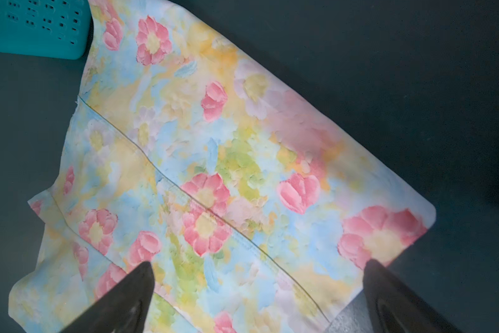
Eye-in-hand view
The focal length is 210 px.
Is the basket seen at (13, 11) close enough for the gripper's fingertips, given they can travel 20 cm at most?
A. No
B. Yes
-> A
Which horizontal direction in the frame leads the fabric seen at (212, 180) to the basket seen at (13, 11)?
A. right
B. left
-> B
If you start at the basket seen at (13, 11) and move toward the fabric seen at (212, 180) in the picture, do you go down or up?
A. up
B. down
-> B
